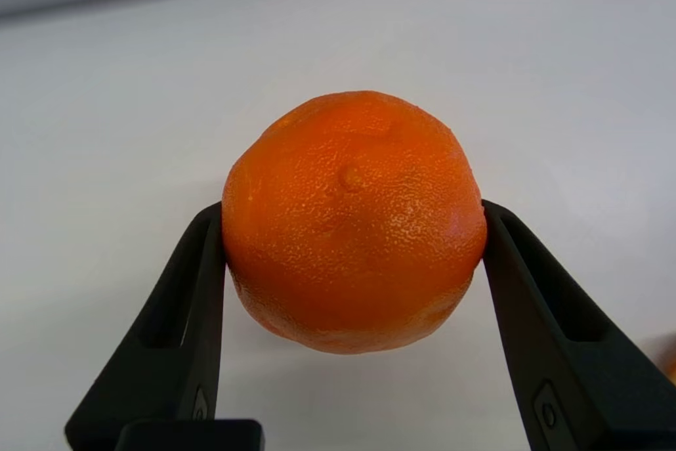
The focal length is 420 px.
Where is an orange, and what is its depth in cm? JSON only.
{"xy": [356, 222], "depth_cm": 8.6}
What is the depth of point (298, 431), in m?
0.171
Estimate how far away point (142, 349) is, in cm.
7.5
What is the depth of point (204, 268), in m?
0.094
